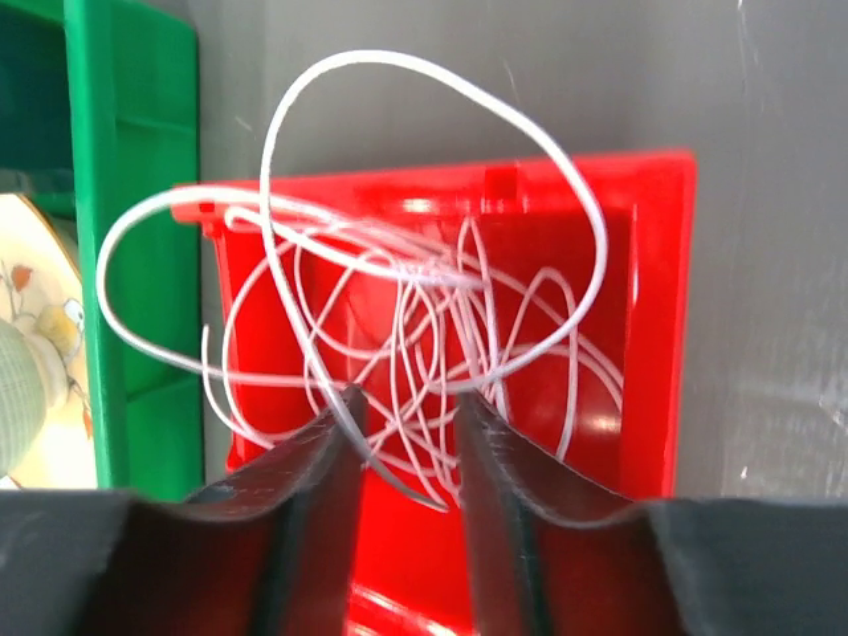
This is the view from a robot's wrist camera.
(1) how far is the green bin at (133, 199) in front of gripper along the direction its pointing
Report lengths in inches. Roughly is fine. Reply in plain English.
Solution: The axial distance from the jaws to the green bin at (133, 199) is 4 inches.
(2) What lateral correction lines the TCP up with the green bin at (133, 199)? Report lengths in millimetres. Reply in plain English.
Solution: Lining my fingers up with the green bin at (133, 199) takes a sideways move of 121 millimetres left.
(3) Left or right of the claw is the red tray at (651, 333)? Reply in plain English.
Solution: The red tray at (651, 333) lies to the gripper's right.
